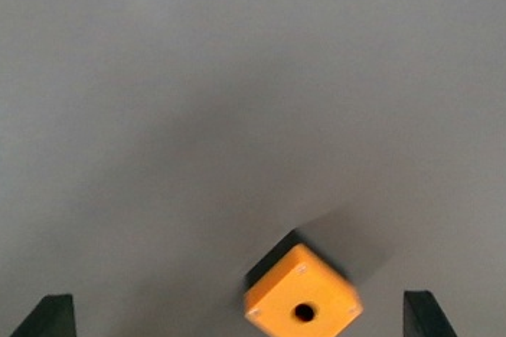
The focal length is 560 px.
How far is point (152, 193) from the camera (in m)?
0.522
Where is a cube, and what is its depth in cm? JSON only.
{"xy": [302, 301], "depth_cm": 49.1}
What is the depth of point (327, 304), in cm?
49.5
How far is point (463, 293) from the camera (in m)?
0.576
